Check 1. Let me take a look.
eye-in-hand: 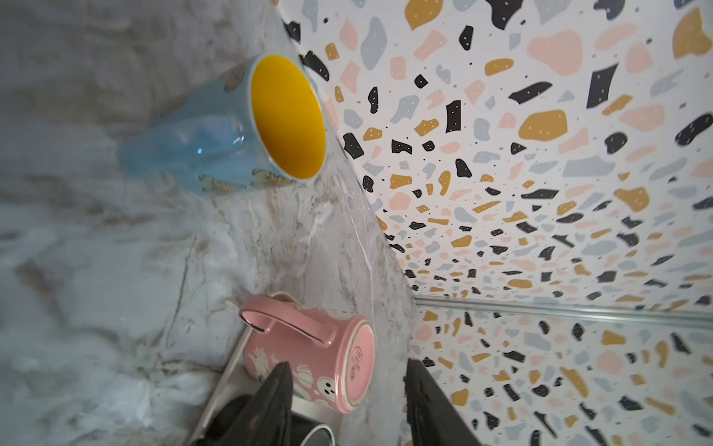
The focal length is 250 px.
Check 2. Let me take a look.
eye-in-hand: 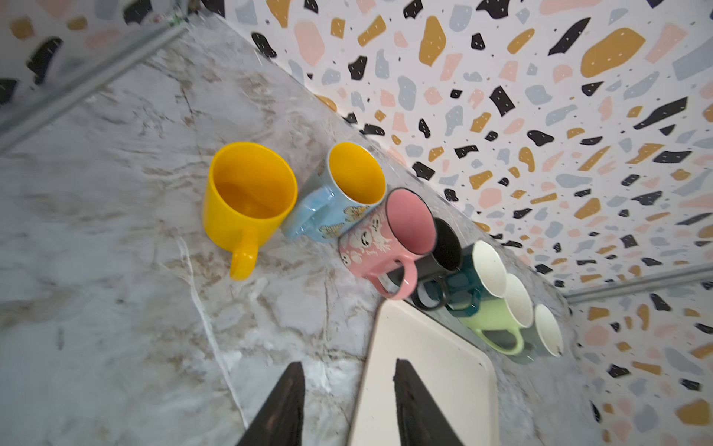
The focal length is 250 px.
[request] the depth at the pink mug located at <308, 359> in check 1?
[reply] 23.0 cm.
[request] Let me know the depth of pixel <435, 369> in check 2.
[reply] Roughly 39.8 cm from the viewpoint.
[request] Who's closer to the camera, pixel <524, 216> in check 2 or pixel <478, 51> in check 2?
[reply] Pixel <478, 51> in check 2 is closest.
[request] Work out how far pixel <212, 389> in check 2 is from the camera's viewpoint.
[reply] Close to 24.4 cm.
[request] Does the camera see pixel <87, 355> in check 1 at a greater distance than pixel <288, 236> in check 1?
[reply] nope
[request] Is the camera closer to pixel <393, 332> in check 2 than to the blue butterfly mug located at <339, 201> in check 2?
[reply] nope
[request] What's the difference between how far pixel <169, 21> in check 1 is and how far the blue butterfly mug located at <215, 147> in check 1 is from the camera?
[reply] 7.2 cm, approximately.
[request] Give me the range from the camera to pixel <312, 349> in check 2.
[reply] Estimated at 30.9 cm.
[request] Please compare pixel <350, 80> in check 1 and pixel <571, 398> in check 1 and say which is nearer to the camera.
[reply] Pixel <350, 80> in check 1, I think.
